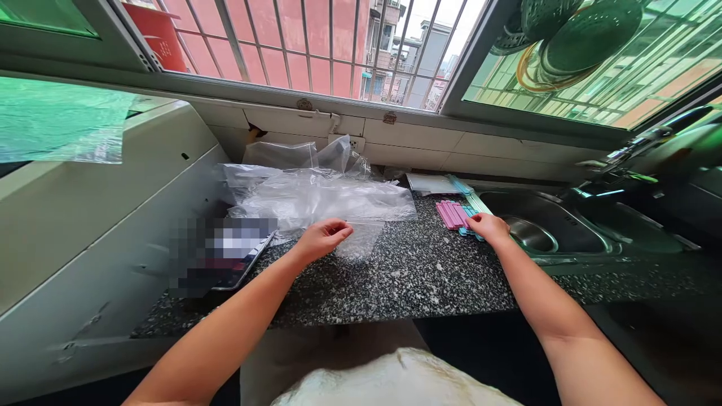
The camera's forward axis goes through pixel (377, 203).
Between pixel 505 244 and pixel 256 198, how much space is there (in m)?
0.569

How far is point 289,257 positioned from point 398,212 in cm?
29.6

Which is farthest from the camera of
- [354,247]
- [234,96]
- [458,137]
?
[458,137]

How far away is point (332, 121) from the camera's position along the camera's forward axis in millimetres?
525

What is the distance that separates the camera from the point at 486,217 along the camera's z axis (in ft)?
1.391

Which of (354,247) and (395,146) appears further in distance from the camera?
(395,146)

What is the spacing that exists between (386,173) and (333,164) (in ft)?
0.622

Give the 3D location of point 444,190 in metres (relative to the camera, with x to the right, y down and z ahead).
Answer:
(0.219, -0.056, 0.581)

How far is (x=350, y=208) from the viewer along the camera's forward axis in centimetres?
47.4

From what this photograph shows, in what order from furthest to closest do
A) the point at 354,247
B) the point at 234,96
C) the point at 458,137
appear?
the point at 458,137, the point at 234,96, the point at 354,247

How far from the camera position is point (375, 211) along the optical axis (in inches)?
18.62

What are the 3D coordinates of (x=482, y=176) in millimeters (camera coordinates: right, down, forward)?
(482, -161, 819)

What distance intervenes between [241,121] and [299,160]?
8.56 inches

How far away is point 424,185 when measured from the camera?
583mm

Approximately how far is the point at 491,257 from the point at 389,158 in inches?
20.71

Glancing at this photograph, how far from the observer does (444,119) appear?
57.8 cm

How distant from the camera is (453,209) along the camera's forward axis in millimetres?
513

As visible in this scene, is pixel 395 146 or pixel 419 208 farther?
pixel 395 146

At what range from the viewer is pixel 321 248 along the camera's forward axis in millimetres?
276

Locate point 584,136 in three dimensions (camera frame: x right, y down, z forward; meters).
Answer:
(0.778, -0.333, 0.667)

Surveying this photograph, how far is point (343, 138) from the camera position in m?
0.468

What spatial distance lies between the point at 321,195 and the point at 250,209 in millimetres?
161
